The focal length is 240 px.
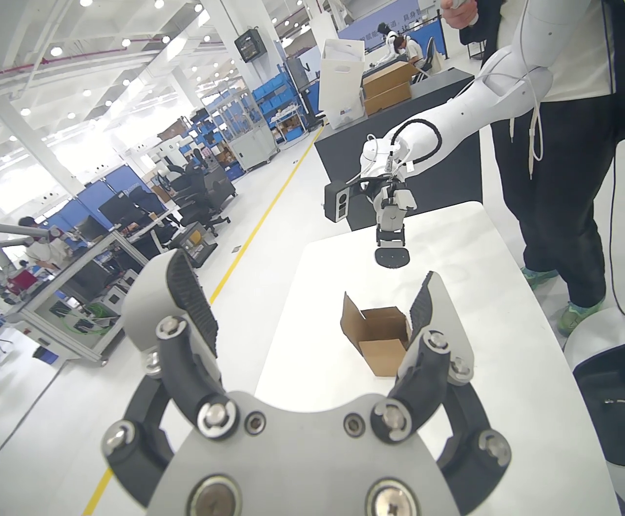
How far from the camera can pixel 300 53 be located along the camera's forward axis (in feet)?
21.15

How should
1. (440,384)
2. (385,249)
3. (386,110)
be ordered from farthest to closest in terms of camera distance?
(386,110)
(385,249)
(440,384)

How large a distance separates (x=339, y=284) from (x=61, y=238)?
11.701 feet

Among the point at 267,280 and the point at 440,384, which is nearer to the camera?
the point at 440,384

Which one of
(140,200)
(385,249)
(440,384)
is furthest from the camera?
(140,200)

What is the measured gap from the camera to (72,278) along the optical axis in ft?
8.38

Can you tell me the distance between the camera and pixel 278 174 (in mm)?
4631

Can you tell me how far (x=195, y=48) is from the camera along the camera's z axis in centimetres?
618.6

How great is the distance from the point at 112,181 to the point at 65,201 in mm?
1256

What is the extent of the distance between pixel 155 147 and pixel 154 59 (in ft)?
15.22

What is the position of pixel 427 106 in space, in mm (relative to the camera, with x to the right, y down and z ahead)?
(534, -676, 986)

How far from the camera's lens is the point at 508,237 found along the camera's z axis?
132.1cm

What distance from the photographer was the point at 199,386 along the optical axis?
68mm

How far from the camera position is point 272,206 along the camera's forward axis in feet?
11.36

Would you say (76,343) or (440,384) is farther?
(76,343)

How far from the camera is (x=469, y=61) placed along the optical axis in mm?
4513

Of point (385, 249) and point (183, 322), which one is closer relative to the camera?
point (183, 322)

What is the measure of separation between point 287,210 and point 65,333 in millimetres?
2687

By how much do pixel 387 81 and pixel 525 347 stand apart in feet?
3.79

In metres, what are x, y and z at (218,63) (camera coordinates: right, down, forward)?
(-2.539, -5.754, 6.491)

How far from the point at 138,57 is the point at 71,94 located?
206.0 centimetres

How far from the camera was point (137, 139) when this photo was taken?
21.211ft

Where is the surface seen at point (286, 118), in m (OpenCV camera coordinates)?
(-0.525, -4.009, 6.481)
